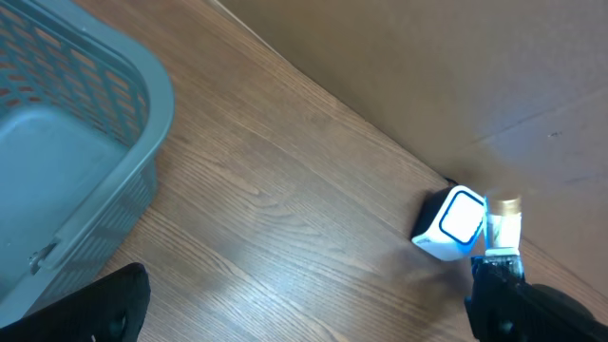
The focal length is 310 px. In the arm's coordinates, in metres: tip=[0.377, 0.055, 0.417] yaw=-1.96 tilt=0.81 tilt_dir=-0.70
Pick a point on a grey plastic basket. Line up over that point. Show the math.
Grey plastic basket: at (81, 74)
Where the gripper would land: (218, 270)
Gap right in the image ≈ -0.168 m
Gap up in the image ≈ 0.191 m
Image right, in the arm's axes = (cos(yaw), sin(yaw)) = (cos(-1.96), sin(-1.96)) = (-0.379, -0.925)
Image up, in the arm's axes = (-sin(yaw), cos(yaw)) = (0.925, -0.379)
Move = gap right · image right + gap up · image up = -0.168 · (-0.379, -0.925) + 0.191 · (0.925, -0.379) = (0.240, 0.083) m
Target = tip + move = (0.377, 0.055) + (0.240, 0.083) = (0.617, 0.138) m
Distance to move = √(0.240² + 0.083²) = 0.254 m
Lined up before the move (within 0.02 m)? 0.254 ≥ 0.02, so no
